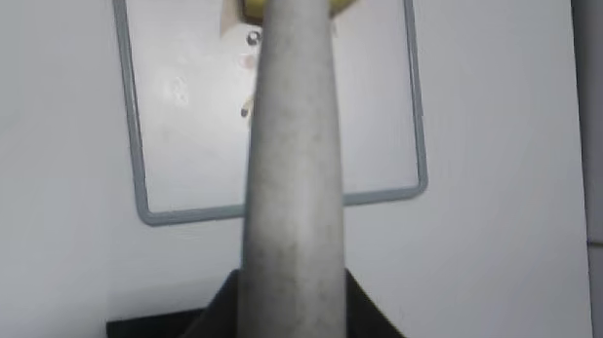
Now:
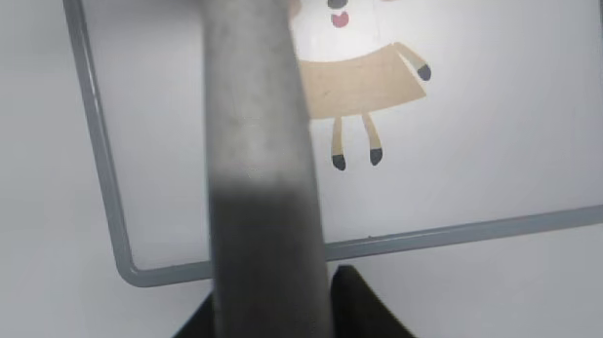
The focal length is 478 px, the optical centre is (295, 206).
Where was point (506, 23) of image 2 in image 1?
[369, 89]
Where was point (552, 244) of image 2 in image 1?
[389, 208]
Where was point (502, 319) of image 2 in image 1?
[363, 249]
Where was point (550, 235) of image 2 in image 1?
[388, 203]
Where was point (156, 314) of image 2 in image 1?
[157, 242]
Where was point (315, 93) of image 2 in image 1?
hidden
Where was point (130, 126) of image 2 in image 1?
[155, 120]
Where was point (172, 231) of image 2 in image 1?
[176, 187]
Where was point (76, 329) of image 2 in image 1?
[99, 251]
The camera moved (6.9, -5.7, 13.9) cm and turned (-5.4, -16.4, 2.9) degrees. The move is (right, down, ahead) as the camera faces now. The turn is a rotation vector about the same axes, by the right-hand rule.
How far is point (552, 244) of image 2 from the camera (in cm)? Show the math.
Same point in image 1: (389, 208)
Lens distortion: small
Without the rotation = (389, 208) rotated by (5.4, 16.4, -2.9) degrees = (544, 151)
Disparity in y = 151 - 244 = -93 px
Pixels from centre = 151 - 206 = -55 px
Depth = (focal length × move down - pixels from centre × move ahead) / disparity = (478 × (-5.7) - (-55) × 13.9) / (-93) = (-2724.6 - (-764.5)) / (-93) = -1960.1 / (-93) = 21.1 cm
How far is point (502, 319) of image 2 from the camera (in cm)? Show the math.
Same point in image 1: (363, 249)
Lens distortion: small
Without the rotation = (363, 249) rotated by (5.4, 16.4, -2.9) degrees = (513, 198)
Disparity in y = 198 - 319 = -121 px
Pixels from centre = 198 - 206 = -8 px
Depth = (focal length × move down - pixels from centre × move ahead) / disparity = (478 × (-5.7) - (-8) × 13.9) / (-121) = (-2724.6 - (-111.2)) / (-121) = -2613.4 / (-121) = 21.6 cm
